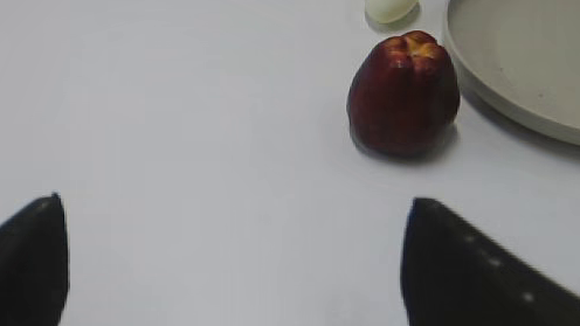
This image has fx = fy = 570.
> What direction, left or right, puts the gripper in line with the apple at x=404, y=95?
Right
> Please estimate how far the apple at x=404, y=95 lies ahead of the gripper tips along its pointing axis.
24.1cm
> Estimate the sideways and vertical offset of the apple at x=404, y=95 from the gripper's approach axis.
11.1cm to the right / 5.9cm down
